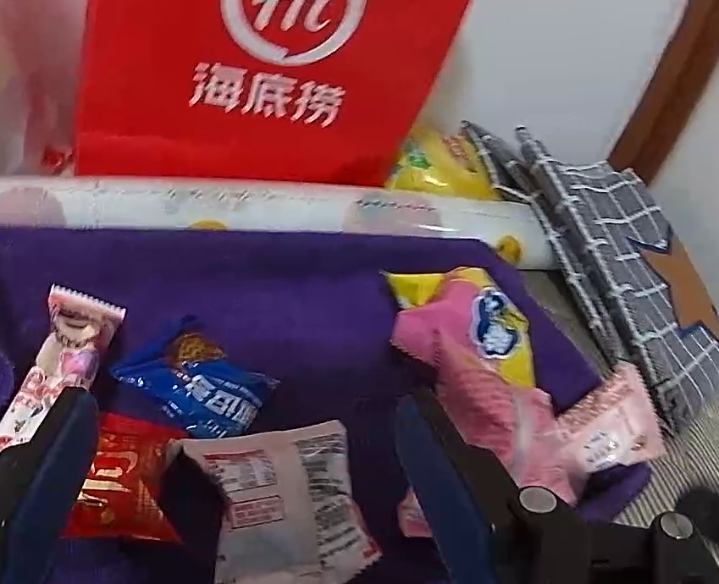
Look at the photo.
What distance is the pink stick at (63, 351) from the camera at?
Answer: 7.0 in
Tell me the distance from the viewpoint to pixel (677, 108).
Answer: 23.1 in
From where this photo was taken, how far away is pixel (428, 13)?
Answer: 11.5 in
